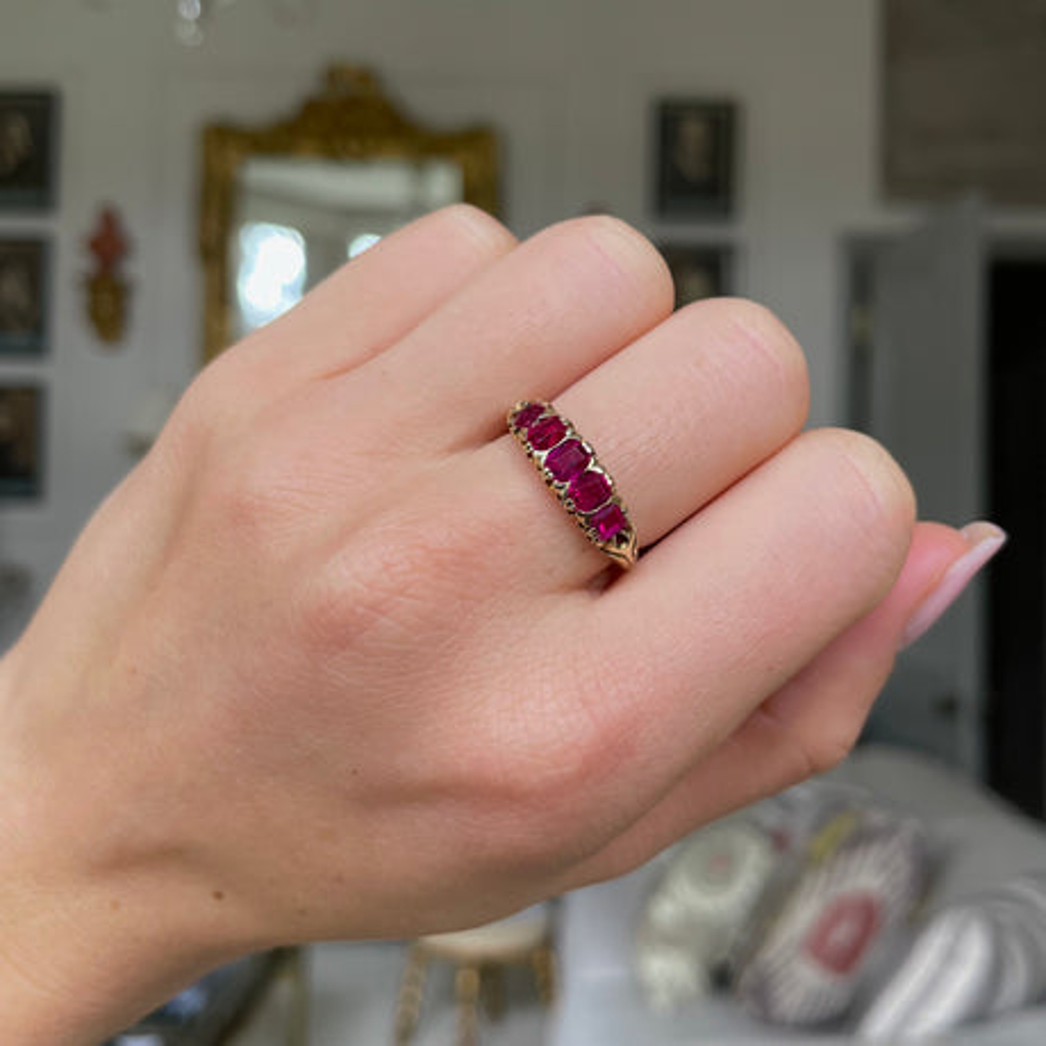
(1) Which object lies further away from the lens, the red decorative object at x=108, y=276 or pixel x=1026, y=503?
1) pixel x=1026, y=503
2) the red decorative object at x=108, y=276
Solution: 1
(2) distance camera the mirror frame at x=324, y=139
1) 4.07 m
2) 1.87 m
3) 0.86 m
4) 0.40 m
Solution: 1
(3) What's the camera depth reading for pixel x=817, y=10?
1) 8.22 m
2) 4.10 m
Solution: 2
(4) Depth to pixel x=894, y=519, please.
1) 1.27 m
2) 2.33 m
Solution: 1
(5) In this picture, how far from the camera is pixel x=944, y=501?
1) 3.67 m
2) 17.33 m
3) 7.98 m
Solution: 1
